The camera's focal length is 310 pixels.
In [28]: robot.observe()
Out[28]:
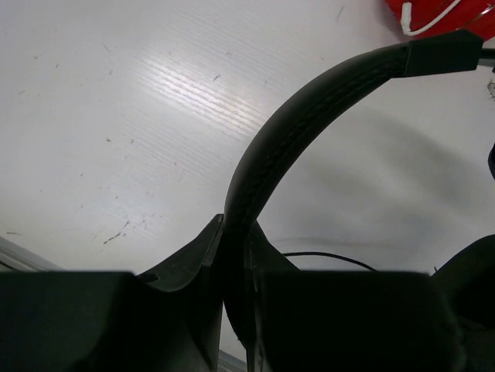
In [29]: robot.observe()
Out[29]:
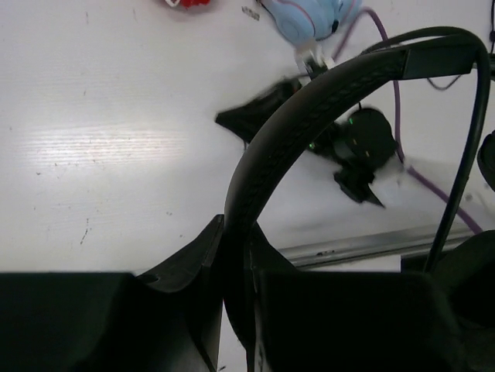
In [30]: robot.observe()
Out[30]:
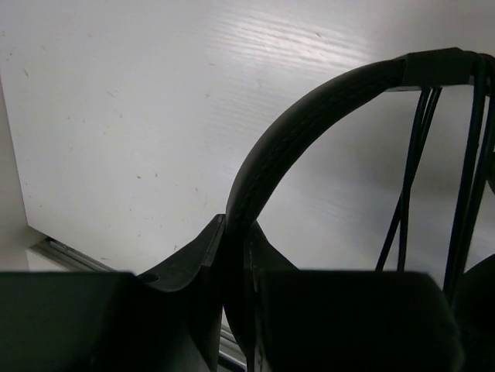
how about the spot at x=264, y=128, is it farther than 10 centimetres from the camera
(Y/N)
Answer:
Y
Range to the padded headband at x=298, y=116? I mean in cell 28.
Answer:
Looks like 9.9 centimetres.
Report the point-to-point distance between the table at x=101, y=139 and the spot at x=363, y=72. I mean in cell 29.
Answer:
Looks like 42.6 centimetres.
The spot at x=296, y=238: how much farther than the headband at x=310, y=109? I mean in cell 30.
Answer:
18.6 centimetres.
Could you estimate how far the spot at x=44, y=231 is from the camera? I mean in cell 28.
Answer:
It's roughly 34.2 centimetres from the lens.
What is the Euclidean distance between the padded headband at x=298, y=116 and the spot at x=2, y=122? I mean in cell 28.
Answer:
It's about 36.1 centimetres.
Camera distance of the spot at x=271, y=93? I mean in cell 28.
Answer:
Roughly 30.5 centimetres from the viewpoint.
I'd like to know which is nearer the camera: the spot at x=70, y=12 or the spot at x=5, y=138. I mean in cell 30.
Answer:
The spot at x=70, y=12 is the nearer one.
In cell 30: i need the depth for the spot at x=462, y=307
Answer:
Close to 15.5 centimetres.
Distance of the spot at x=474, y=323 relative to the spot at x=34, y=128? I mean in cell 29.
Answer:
I get 51.1 centimetres.
